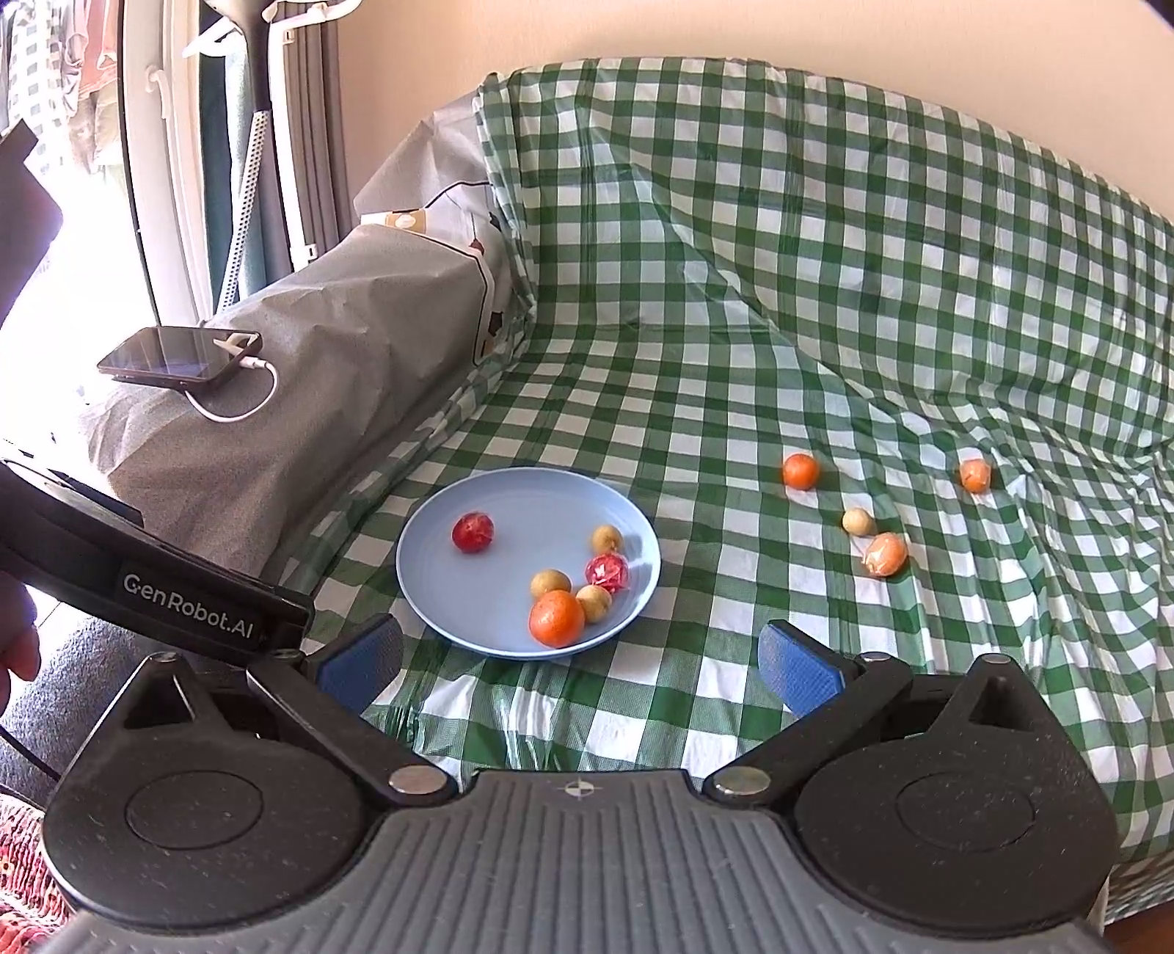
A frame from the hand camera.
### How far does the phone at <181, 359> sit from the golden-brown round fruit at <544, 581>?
Roughly 33.5 cm

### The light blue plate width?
Roughly 19.4 cm

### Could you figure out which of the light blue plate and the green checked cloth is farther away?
The green checked cloth

